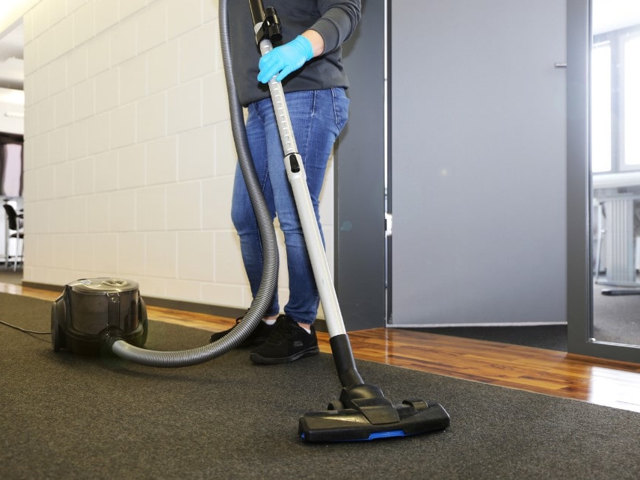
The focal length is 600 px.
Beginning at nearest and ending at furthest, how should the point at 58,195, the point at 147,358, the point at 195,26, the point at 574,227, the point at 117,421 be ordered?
the point at 117,421
the point at 147,358
the point at 574,227
the point at 195,26
the point at 58,195

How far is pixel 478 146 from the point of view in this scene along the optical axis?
7.40 ft

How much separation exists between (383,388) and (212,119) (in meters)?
1.61

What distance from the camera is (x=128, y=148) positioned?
3.02 meters

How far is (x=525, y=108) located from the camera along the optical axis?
2.27 metres

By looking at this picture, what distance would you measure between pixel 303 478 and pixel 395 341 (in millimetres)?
1158

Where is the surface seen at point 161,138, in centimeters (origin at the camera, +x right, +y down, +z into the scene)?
(-74, -47, 278)

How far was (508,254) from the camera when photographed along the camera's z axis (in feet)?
7.44

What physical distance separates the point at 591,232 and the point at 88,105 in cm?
279

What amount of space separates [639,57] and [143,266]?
2278mm

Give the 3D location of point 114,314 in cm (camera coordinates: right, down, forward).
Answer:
(-49, 18, 140)

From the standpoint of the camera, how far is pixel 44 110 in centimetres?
384

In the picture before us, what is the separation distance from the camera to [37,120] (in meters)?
3.93

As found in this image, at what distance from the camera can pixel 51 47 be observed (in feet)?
12.3

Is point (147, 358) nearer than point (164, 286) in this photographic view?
Yes

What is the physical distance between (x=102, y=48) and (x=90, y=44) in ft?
0.50

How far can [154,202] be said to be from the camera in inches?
112

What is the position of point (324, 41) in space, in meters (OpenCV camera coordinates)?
(0.01, -0.40, 1.20)

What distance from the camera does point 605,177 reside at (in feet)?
5.29

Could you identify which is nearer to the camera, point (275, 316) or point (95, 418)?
point (95, 418)

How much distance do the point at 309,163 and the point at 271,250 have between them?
231 millimetres

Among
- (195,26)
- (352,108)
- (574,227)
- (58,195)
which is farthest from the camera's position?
(58,195)

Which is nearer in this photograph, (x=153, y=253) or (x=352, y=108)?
(x=352, y=108)
